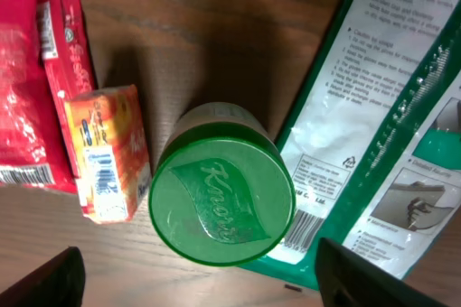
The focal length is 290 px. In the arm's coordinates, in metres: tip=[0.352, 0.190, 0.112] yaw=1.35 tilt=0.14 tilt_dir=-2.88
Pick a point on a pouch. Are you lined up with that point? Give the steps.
Pouch: pixel (376, 153)
Where the gripper would land: (196, 230)
Offset right in the picture ≈ 0.111 m
Offset up in the picture ≈ 0.009 m
Picture right, in the arm's axes = (cos(yaw), sin(yaw)) = (cos(1.35), sin(1.35)) = (0.219, 0.976)
Picture up, in the arm's axes = (-sin(yaw), cos(yaw)) = (-0.976, 0.219)
Move = offset right · picture right + offset up · picture up = 0.111 · (0.219, 0.976) + 0.009 · (-0.976, 0.219) = (0.016, 0.110) m
Goal = tip + move = (0.352, 0.190) + (0.016, 0.110) = (0.368, 0.300) m
Distance to move = √(0.016² + 0.110²) = 0.111 m
Lined up (within 0.02 m)? 0.111 ≥ 0.02, so no
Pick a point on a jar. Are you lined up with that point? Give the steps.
Jar: pixel (222, 208)
Where the gripper would land: (196, 230)
Offset right in the picture ≈ 0.010 m
Offset up in the picture ≈ 0.009 m
Picture right, in the arm's axes = (cos(yaw), sin(yaw)) = (cos(1.35), sin(1.35)) = (0.219, 0.976)
Picture up, in the arm's axes = (-sin(yaw), cos(yaw)) = (-0.976, 0.219)
Move = offset right · picture right + offset up · picture up = 0.010 · (0.219, 0.976) + 0.009 · (-0.976, 0.219) = (-0.007, 0.012) m
Goal = tip + move = (0.352, 0.190) + (-0.007, 0.012) = (0.345, 0.202) m
Distance to move = √((-0.007)² + 0.012²) = 0.014 m
Lined up (within 0.02 m)? 0.014 < 0.02, so yes
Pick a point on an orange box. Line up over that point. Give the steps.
Orange box: pixel (112, 153)
Where the gripper would land: (196, 230)
Offset right in the picture ≈ -0.048 m
Offset up in the picture ≈ 0.017 m
Picture right, in the arm's axes = (cos(yaw), sin(yaw)) = (cos(1.35), sin(1.35)) = (0.219, 0.976)
Picture up, in the arm's axes = (-sin(yaw), cos(yaw)) = (-0.976, 0.219)
Move = offset right · picture right + offset up · picture up = -0.048 · (0.219, 0.976) + 0.017 · (-0.976, 0.219) = (-0.027, -0.043) m
Goal = tip + move = (0.352, 0.190) + (-0.027, -0.043) = (0.325, 0.147) m
Distance to move = √((-0.027)² + (-0.043)²) = 0.051 m
Lined up to begin with (within 0.02 m)? 0.051 ≥ 0.02, so no
